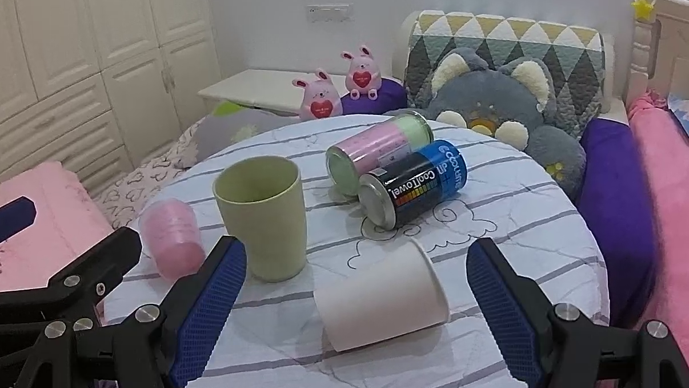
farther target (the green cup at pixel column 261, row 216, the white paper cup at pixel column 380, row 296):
the green cup
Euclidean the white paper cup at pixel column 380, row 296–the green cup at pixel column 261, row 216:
11.1 cm
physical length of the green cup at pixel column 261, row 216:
12.0 cm
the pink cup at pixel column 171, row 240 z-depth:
29.7 cm
